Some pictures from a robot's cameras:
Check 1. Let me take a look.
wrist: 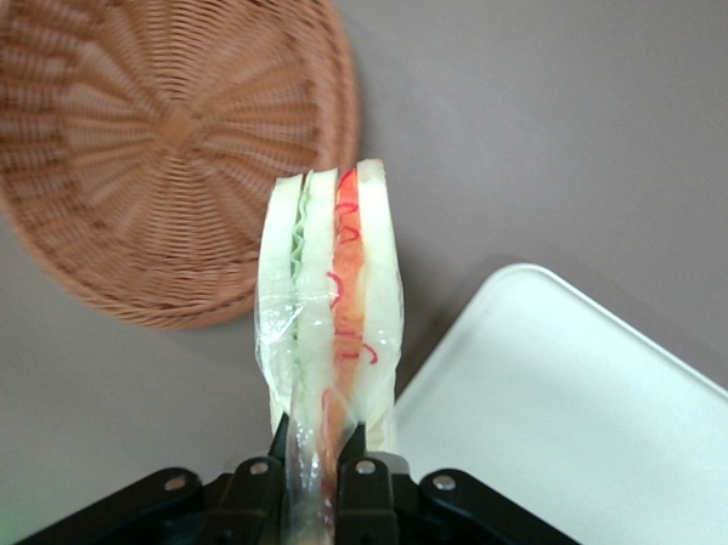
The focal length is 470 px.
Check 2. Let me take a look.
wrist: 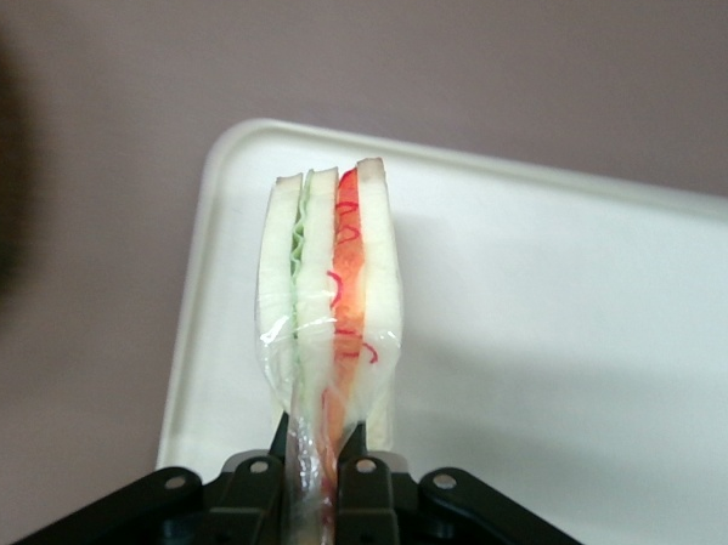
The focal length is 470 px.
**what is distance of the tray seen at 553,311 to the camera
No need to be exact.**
around 10 inches

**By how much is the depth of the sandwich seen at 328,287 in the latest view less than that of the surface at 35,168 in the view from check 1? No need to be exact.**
9 inches

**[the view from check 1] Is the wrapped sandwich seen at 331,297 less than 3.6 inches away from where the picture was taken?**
no

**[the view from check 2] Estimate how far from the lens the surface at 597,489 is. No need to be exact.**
around 10 inches

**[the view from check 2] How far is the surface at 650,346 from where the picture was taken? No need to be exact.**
around 10 inches

